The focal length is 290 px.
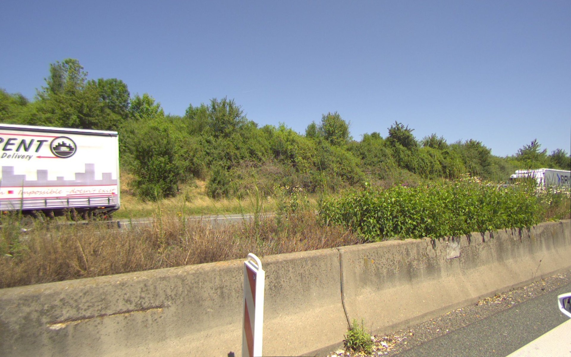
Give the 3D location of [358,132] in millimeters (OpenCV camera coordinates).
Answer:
(10015, -6537, 41632)

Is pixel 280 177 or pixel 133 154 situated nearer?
pixel 133 154

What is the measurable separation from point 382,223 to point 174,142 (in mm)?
23877

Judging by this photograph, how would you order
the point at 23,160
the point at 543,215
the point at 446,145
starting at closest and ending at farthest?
the point at 543,215, the point at 23,160, the point at 446,145

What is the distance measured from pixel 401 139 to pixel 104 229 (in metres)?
40.0

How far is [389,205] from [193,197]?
71.4 ft

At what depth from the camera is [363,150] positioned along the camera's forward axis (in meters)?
37.0

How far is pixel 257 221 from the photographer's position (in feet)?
12.8

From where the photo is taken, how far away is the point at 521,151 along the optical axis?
2550 inches

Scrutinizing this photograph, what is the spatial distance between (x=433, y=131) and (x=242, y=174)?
120 feet

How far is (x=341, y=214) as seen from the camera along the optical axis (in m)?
4.29

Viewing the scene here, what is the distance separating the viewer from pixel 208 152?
27566mm

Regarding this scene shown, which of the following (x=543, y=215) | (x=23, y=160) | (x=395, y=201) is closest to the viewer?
(x=395, y=201)

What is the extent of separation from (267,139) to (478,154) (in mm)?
41496

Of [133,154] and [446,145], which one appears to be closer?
[133,154]

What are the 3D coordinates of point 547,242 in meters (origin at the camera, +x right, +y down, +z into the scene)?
(4.76, 1.10, 5.37)

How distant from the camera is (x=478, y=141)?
172 feet

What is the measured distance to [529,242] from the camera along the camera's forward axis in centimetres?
500

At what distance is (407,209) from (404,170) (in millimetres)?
39856

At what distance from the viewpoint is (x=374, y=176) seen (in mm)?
35412

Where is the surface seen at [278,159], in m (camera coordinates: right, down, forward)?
(-0.93, -2.12, 30.52)

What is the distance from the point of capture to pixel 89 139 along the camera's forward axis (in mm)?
11414

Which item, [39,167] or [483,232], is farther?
[39,167]
